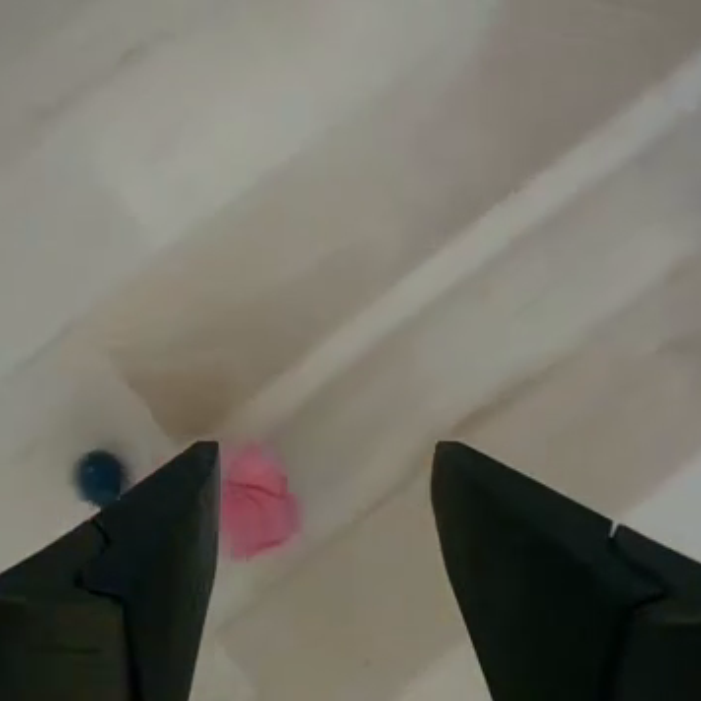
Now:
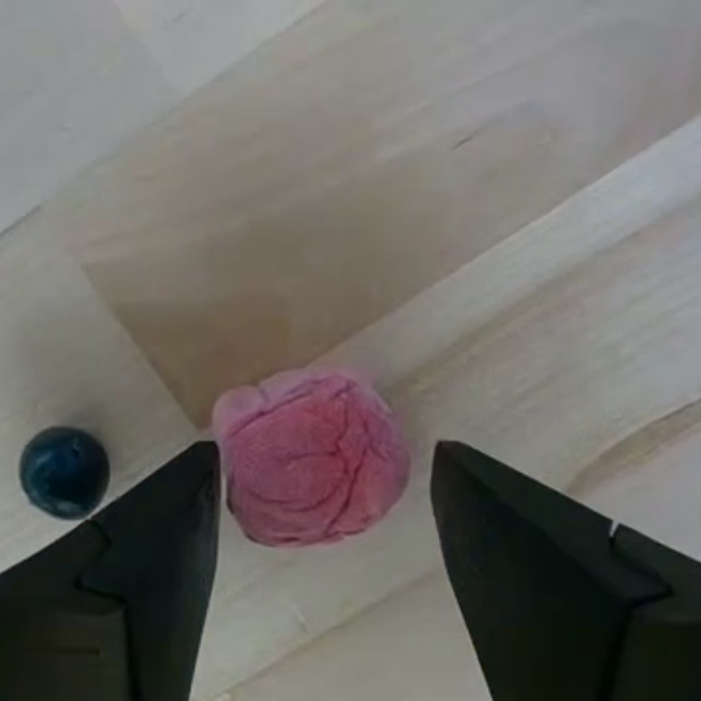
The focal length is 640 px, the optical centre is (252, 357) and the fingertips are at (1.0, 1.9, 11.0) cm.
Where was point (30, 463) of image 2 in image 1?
[83, 472]
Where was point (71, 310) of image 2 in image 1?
[95, 381]
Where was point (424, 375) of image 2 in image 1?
[319, 400]
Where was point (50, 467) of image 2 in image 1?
[92, 475]
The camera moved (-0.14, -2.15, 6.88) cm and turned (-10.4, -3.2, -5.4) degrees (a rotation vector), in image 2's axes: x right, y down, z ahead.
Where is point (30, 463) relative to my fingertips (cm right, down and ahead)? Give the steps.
In image 1: (83, 472)
Lens distortion: small
Without the rotation = (83, 472) rotated by (10.4, 3.2, 5.4) degrees = (118, 340)
Shift in y = 340 - 463 = -123 px
Pixels from centre = 340 - 357 = -17 px
Depth = (focal length * move down - pixels from centre * move ahead) / shift = (640 * (-2.15) - (-17) * 6.88) / (-123) = (-1376 - (-116.96)) / (-123) = -1259.04 / (-123) = 10.2 cm
Right of the camera = (x - centre x) * depth / focal length = (30 - 252) * 10.2 / 640 = -3.5 cm
Down from the camera = (y - centre y) * depth / focal length = (463 - 357) * 10.2 / 640 = 1.7 cm
Offset = (right, down, depth) - fingertips = (-3.5, 1.7, 10.2) - (1.0, 1.9, 11.0) = (-4.5, -0.2, -0.8) cm
Between the fingers? maybe
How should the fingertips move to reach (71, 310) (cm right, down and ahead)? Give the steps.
In image 1: (95, 381)
Lens distortion: small
Without the rotation = (95, 381) rotated by (10.4, 3.2, 5.4) degrees = (135, 251)
Shift in x = 135 - 71 = 64 px
Pixels from centre = 135 - 252 = -117 px
Depth = (focal length * move right - pixels from centre * move ahead) / shift = (640 * (-0.14) - (-117) * 6.88) / 64 = (-89.6 - (-804.96)) / 64 = 715.36 / 64 = 11.2 cm
Right of the camera = (x - centre x) * depth / focal length = (71 - 252) * 11.2 / 640 = -3.2 cm
Down from the camera = (y - centre y) * depth / focal length = (310 - 357) * 11.2 / 640 = -0.8 cm
Offset = (right, down, depth) - fingertips = (-3.2, -0.8, 11.2) - (1.0, 1.9, 11.0) = (-4.2, -2.7, 0.2) cm
Between the fingers? no
